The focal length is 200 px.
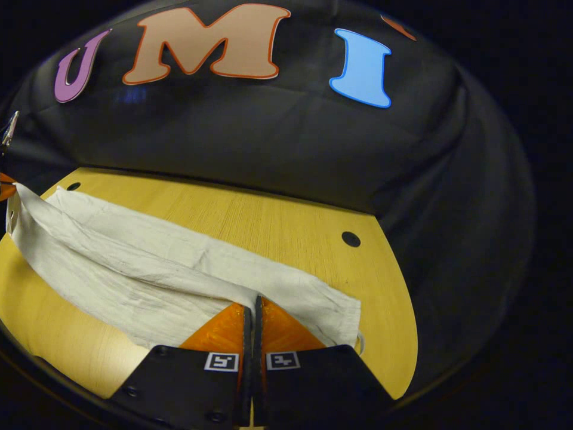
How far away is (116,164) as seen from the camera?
1.093 ft

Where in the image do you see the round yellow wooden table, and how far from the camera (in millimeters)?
[257,215], 416 millimeters

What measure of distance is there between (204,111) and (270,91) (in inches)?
5.33

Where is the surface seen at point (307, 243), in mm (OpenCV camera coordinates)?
(44, 66, 385)

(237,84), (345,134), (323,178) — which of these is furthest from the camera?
(323,178)

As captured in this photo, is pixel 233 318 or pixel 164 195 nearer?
pixel 233 318

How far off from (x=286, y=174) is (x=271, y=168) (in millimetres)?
36

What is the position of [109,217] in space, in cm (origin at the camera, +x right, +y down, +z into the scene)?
(-35.1, 0.2, 26.0)

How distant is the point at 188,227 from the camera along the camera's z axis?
33.2cm

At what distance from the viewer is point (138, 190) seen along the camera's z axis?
1.237ft

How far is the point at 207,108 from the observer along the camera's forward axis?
0.955 ft

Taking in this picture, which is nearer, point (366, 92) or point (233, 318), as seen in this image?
point (233, 318)

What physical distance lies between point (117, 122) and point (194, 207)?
31.4cm

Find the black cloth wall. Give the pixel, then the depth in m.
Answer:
[257, 149], 0.365 m

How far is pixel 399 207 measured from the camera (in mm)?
492

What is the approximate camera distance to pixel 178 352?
5.3cm

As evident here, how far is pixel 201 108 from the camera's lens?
0.289 meters

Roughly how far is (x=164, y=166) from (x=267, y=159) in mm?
244

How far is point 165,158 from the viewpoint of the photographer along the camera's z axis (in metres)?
0.352
